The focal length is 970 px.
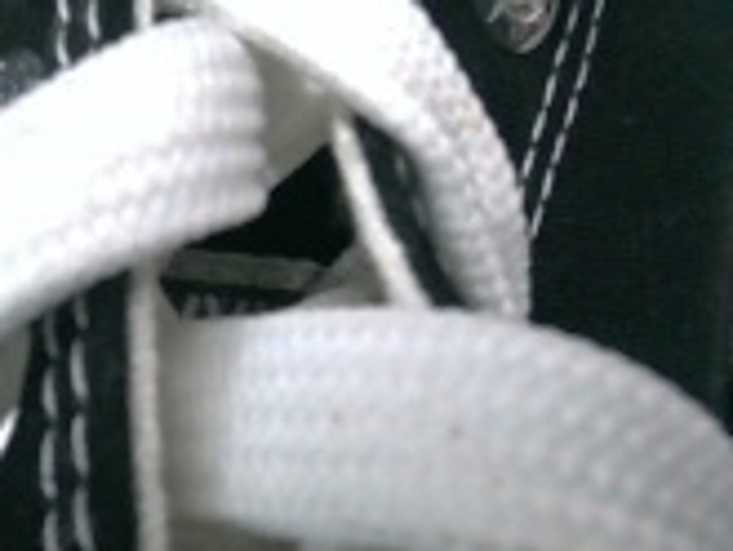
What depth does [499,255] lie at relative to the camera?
6.2 cm

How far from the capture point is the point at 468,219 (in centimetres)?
6.0

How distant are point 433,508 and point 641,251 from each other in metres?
0.04

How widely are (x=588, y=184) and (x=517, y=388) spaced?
3.0cm

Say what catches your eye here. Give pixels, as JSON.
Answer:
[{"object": "white laces", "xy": [353, 424]}]

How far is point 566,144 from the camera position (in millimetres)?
77

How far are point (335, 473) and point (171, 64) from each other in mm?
24

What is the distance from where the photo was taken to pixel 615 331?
80mm

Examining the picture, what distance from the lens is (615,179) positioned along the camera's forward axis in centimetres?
7.8

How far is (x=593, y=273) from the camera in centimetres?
7.9

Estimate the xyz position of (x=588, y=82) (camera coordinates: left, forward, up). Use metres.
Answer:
(-0.017, 0.076, 0.015)

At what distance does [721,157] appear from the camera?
8.0cm

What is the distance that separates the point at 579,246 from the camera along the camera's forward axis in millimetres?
78

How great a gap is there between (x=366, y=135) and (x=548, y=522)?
0.96 inches

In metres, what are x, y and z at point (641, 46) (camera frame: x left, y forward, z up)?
(-0.021, 0.077, 0.017)
